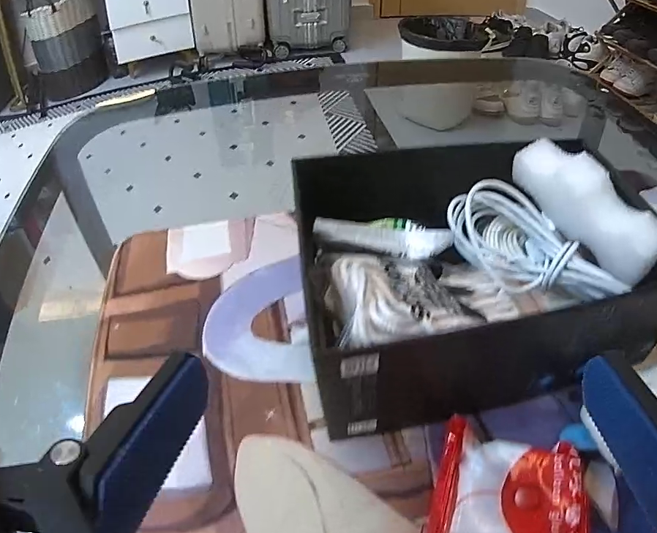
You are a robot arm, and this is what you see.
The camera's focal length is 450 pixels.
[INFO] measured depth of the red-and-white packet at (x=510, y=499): 5.8 in.
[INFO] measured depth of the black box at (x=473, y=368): 6.4 in.
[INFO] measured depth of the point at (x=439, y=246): 8.3 in.
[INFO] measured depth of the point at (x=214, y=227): 12.0 in.
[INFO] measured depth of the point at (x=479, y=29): 42.7 in.
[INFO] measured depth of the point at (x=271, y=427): 8.0 in.
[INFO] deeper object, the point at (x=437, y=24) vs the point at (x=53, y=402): The point at (x=437, y=24).
